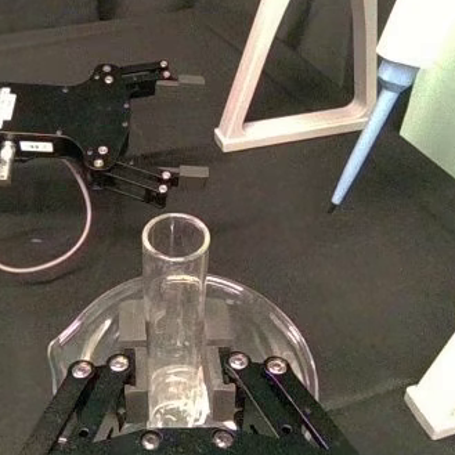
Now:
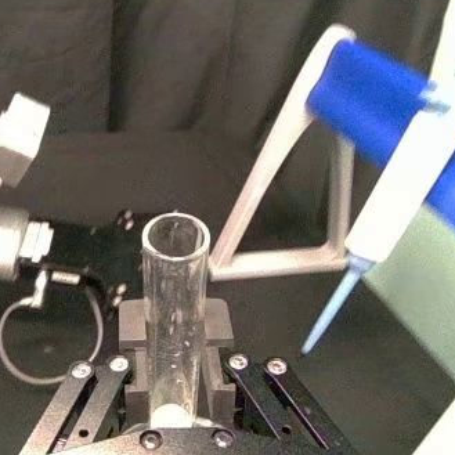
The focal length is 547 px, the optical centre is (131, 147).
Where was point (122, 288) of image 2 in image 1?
[103, 150]
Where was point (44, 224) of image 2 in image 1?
[5, 89]
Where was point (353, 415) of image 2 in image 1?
[396, 276]
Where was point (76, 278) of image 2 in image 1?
[49, 146]
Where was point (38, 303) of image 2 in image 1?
[5, 177]
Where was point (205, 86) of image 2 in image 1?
out of view
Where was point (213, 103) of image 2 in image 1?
out of view
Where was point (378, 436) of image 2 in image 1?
[427, 295]
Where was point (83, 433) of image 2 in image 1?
on the gripper
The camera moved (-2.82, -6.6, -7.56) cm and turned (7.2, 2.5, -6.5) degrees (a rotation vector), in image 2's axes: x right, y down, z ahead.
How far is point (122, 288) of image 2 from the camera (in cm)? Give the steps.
Match in image 1: (103, 150)
Lens distortion: small
With the camera's turn undone = (103, 150) rotated by (-7.2, -2.5, 6.5) degrees = (75, 215)
Shift in y = 215 - 288 = -73 px
Pixels from centre = 215 - 147 = 68 px
Depth = (focal length · move down - pixels from centre · move ahead) / shift = (547 · (-6.6) - 68 · (-7.56)) / (-73) = (-3610.2 - (-514.08)) / (-73) = -3096.12 / (-73) = 42.4 cm
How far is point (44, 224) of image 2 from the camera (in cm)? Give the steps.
Match in image 1: (5, 89)
Lens distortion: small
With the camera's turn undone = (5, 89) rotated by (-7.2, -2.5, 6.5) degrees = (-16, 142)
Shift in y = 142 - 224 = -82 px
Pixels from centre = 142 - 147 = -5 px
Depth = (focal length · move down - pixels from centre · move ahead) / shift = (547 · (-6.6) - (-5) · (-7.56)) / (-82) = (-3610.2 - 37.8) / (-82) = -3648 / (-82) = 44.5 cm
